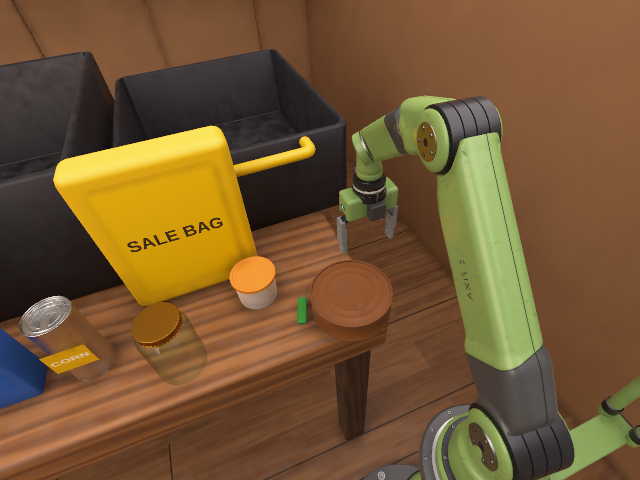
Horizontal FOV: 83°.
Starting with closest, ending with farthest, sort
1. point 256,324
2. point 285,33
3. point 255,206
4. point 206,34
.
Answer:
point 256,324
point 255,206
point 206,34
point 285,33

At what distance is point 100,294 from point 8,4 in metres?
2.272

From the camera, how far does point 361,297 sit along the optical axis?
782 millimetres

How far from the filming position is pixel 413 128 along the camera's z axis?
0.419m

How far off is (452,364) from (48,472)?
4.615 feet

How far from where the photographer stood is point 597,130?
3.203 ft

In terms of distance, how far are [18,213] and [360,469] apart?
4.275 feet

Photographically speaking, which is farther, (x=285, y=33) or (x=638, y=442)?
(x=285, y=33)

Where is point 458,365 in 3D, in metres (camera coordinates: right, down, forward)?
(0.601, 0.544, 1.560)

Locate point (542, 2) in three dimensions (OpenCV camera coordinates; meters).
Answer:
(0.625, -0.668, 1.011)

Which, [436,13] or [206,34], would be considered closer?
[436,13]

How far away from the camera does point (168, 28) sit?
2431 millimetres

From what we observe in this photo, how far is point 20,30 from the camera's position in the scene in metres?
2.165

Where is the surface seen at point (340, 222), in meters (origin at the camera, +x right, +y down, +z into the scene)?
(0.041, -0.035, 0.728)

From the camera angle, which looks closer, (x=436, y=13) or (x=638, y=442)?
(x=638, y=442)

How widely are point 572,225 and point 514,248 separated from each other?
1.002 metres

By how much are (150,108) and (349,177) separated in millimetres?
1505

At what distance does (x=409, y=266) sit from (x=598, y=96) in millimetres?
1172

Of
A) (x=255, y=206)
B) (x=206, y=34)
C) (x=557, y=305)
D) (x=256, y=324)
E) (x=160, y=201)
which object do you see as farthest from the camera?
(x=206, y=34)

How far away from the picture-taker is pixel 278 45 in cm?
275.8

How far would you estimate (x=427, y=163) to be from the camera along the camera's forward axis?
0.381 m

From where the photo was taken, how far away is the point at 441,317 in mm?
1732

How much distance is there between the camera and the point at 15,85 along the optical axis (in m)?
1.196
